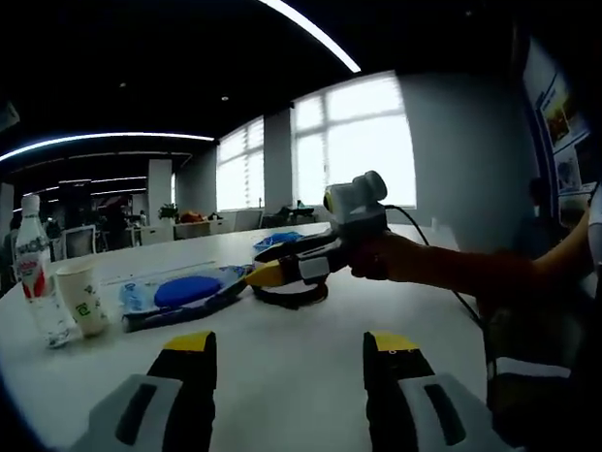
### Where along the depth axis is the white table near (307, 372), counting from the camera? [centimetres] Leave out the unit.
13.8

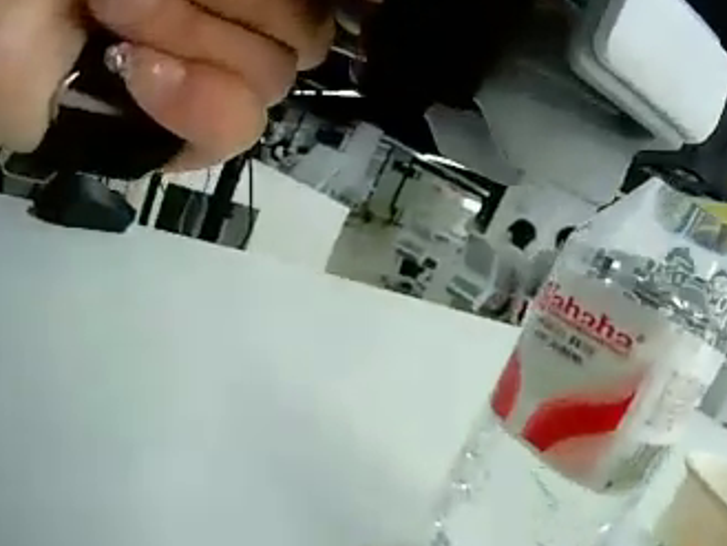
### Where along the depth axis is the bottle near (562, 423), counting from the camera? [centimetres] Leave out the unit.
10.2

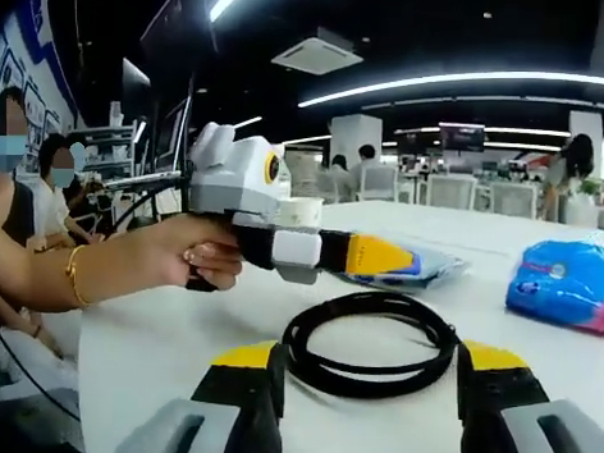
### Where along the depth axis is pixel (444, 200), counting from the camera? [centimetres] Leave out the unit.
233.3

